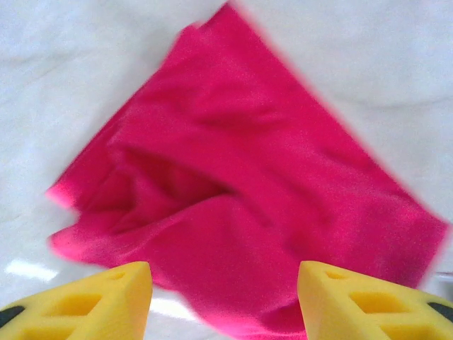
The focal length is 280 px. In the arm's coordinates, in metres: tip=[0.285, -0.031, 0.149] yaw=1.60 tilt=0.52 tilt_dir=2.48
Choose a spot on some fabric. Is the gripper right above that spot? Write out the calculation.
Fabric: at (211, 212)
Where the gripper would land: (175, 217)
Gap right in the picture ≈ 0.023 m
Gap up in the picture ≈ 0.001 m
Picture right, in the arm's axes = (cos(yaw), sin(yaw)) = (cos(1.60), sin(1.60)) = (-0.029, 1.000)
Picture up, in the arm's axes = (-sin(yaw), cos(yaw)) = (-1.000, -0.029)
Move = gap right · picture right + gap up · picture up = 0.023 · (-0.029, 1.000) + 0.001 · (-1.000, -0.029) = (-0.002, 0.023) m
Target = tip + move = (0.285, -0.031) + (-0.002, 0.023) = (0.283, -0.008) m
Length of the move = √((-0.002)² + 0.023²) = 0.023 m
Lined up (within 0.02 m)? 0.023 ≥ 0.02, so no
